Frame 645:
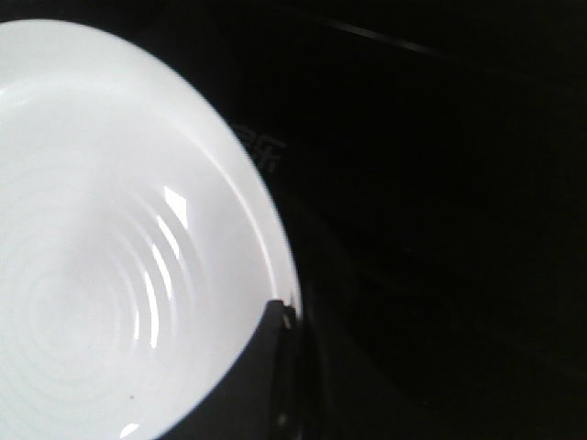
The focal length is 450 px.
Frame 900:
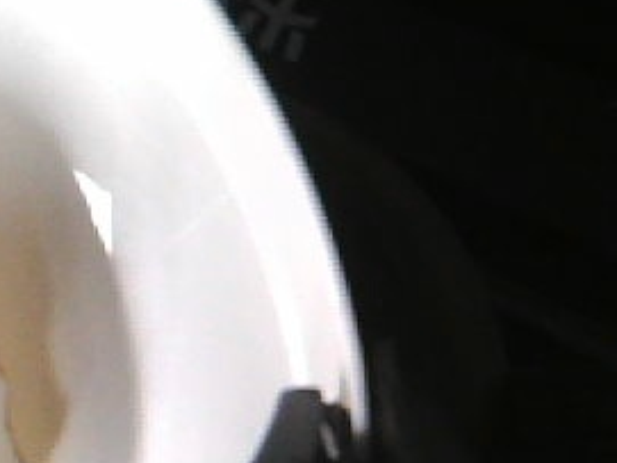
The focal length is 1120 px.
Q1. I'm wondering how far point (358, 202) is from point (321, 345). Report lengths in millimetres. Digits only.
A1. 80

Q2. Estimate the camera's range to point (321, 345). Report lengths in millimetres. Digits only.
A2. 110

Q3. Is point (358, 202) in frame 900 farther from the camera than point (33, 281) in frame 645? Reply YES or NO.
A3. YES

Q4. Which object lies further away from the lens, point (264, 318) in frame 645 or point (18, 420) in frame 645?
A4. point (18, 420) in frame 645

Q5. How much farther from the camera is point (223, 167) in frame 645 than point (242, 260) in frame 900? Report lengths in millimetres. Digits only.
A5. 22

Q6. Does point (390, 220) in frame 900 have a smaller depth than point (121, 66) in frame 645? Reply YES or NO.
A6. NO

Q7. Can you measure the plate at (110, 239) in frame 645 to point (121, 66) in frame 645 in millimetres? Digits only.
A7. 55

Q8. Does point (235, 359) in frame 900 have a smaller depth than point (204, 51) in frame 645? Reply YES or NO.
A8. YES

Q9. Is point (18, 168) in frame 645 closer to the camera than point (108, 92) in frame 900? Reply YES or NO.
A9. NO

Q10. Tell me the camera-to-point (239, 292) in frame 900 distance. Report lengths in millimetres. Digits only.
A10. 117

